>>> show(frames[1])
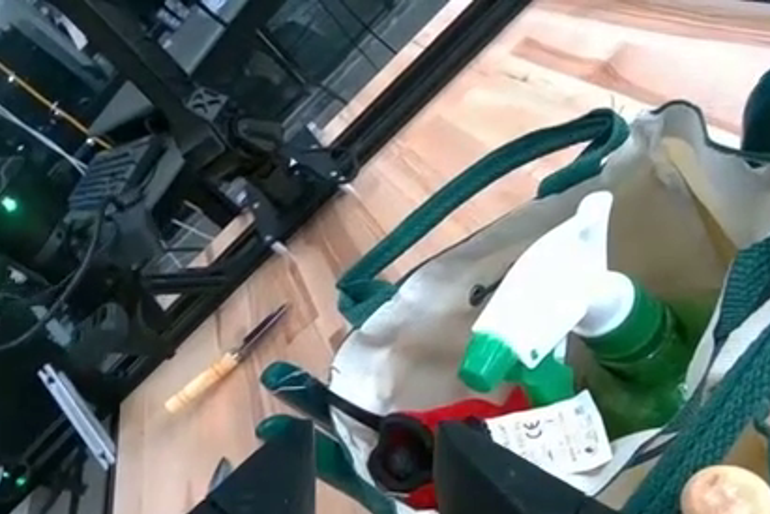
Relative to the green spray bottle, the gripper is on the left.
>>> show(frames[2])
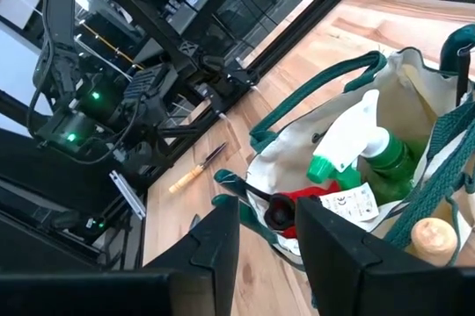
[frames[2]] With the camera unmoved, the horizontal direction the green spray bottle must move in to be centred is left.
